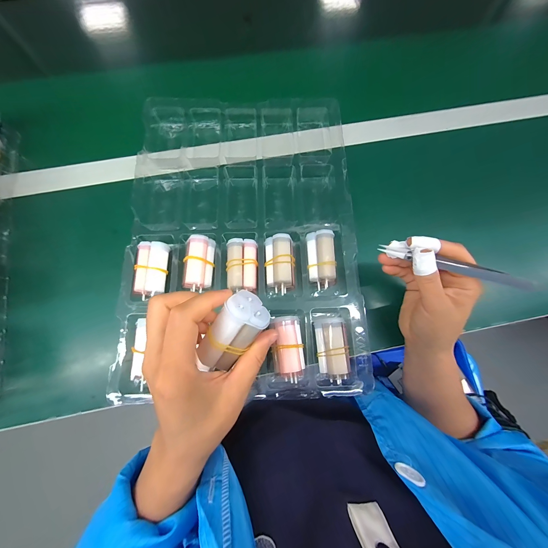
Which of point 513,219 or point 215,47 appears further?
point 215,47

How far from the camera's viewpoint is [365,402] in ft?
0.911

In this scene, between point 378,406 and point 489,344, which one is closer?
point 378,406

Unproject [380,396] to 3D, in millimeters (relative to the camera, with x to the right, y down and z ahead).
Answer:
(117, 135, 268)

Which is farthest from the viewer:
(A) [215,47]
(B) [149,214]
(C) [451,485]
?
(A) [215,47]

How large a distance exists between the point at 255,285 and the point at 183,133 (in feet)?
0.877

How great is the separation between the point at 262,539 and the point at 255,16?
2.473m

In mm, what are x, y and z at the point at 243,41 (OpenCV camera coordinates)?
(-221, -1686, 1764)

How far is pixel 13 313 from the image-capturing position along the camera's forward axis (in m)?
0.303

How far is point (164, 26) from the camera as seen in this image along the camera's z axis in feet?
4.737

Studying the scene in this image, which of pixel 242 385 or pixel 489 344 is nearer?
pixel 242 385

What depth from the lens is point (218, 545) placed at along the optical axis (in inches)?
5.90

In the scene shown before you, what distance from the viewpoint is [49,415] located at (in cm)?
31.2

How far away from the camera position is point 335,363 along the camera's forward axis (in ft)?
0.852

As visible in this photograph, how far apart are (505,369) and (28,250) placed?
2.144 meters

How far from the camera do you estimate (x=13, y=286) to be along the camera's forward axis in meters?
0.309

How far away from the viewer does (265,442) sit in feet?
0.855

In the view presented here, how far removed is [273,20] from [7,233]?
7.241 feet

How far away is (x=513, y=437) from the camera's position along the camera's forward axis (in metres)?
0.262

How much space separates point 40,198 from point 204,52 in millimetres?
1837

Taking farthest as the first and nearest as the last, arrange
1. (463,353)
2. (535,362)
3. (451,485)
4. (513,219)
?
(535,362)
(513,219)
(463,353)
(451,485)

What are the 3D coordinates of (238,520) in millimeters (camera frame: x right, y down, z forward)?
(-25, 171, 169)

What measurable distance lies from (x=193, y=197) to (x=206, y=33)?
1981 mm
